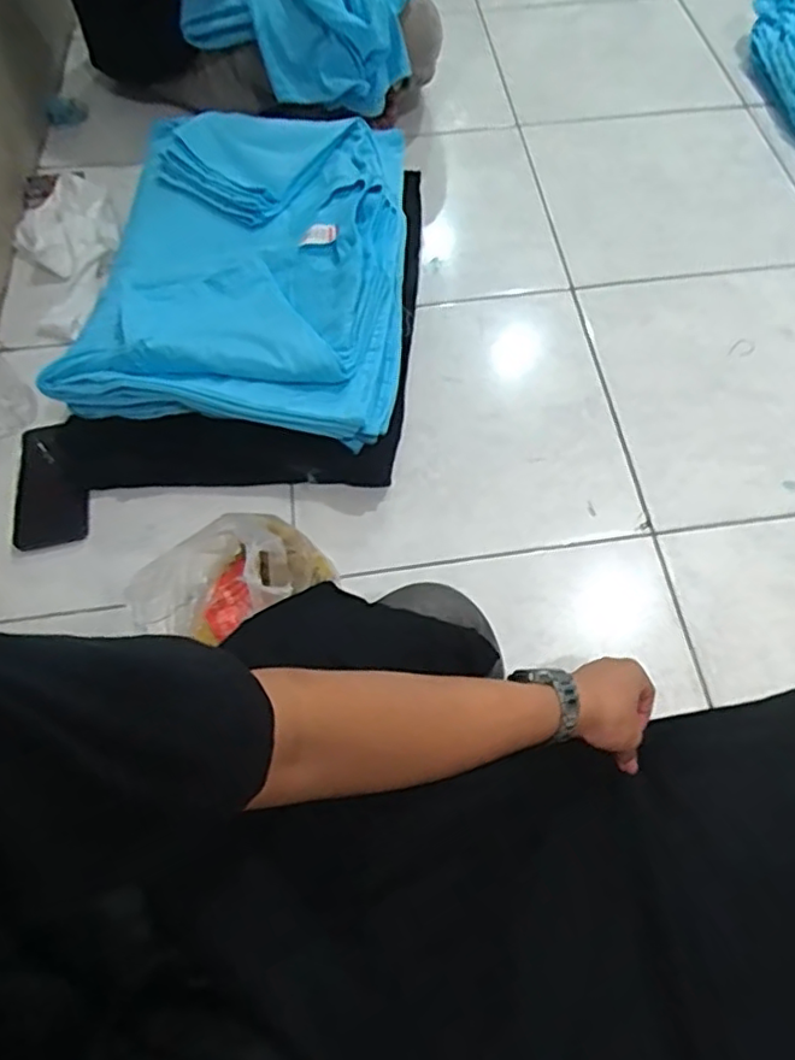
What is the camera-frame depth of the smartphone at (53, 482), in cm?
81.7
